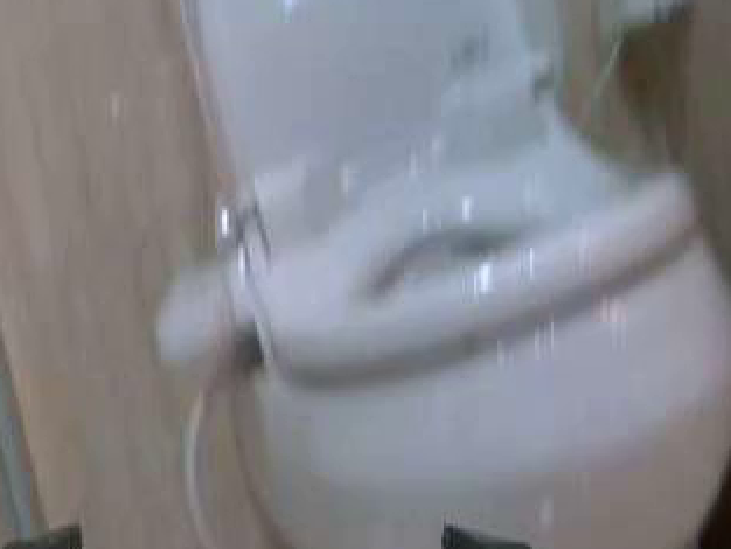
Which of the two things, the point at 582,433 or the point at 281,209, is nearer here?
the point at 582,433

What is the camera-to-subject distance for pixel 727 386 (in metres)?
0.580

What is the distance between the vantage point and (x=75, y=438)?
1.095 m

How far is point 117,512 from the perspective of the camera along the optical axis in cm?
110.1

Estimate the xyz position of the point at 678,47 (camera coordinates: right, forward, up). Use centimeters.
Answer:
(41.9, 114.6, 23.4)

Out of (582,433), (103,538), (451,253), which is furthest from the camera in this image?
(103,538)

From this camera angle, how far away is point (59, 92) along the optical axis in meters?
1.110

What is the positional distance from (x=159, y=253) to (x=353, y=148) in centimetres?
38.6

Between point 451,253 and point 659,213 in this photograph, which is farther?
point 451,253

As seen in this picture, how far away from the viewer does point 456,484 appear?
1.716ft

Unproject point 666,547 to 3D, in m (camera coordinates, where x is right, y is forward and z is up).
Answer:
(0.202, 0.566, -0.141)

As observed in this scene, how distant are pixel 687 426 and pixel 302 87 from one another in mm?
504

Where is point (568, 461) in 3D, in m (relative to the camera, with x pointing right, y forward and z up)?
(0.125, 0.512, -0.088)

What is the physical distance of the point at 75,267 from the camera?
110.5cm

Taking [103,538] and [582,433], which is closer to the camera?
[582,433]

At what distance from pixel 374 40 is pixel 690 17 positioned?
468 mm

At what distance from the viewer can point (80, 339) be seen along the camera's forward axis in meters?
1.102

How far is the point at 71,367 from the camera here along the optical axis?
3.601 feet

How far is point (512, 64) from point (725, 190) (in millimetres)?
384

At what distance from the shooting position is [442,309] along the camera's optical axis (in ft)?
1.741

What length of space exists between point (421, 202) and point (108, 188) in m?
0.518

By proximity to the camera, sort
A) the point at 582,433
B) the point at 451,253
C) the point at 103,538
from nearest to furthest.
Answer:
the point at 582,433
the point at 451,253
the point at 103,538

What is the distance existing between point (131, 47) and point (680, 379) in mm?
873
